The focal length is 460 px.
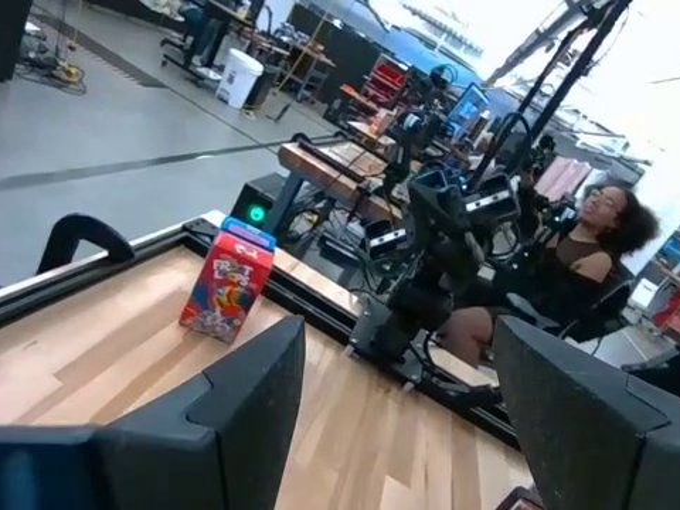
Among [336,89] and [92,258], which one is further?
[336,89]

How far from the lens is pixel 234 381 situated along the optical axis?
72 millimetres

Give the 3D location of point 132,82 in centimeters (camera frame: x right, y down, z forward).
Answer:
(-205.2, -170.7, 465.8)

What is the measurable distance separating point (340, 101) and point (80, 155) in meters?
3.175

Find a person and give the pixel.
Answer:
(588, 233)

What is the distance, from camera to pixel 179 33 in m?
6.065

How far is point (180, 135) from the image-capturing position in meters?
4.070

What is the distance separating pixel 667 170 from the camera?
4.512 m

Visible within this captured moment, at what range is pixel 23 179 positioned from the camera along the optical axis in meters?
2.338

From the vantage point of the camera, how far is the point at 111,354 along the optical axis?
48.3cm

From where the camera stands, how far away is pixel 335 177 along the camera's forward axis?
1.727 m

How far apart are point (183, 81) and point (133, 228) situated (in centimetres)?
372.8

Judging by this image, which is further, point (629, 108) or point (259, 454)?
point (629, 108)

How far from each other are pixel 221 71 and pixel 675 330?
586.6cm

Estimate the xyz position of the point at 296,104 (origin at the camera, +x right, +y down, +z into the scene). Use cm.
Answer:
(-51.0, -180.9, 555.8)

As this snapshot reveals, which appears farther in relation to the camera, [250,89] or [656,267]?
[250,89]

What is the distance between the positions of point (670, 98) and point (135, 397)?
5.396 m

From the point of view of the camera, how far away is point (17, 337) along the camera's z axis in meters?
0.445
